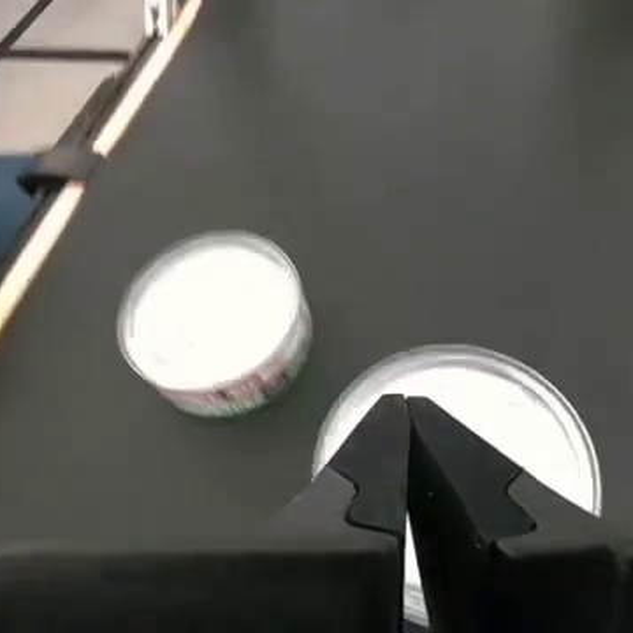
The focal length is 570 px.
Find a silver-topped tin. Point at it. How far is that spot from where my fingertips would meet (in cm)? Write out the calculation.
Where the fingertips would meet: at (411, 417), depth ≈ 10.9 cm
Silver-topped tin: at (215, 313), depth ≈ 25.8 cm
Forward = object depth − fingertip depth = 25.8 − 10.9 = 14.9 cm
Right of the fingertips ≈ -7.4 cm
Down from the fingertips ≈ -2.1 cm
Total distance = √(forward² + right² + down²) = √(14.9² + (-7.4)² + (-2.1)²) = 16.8 cm
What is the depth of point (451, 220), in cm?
30.8
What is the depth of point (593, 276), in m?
0.277
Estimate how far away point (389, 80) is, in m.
0.380
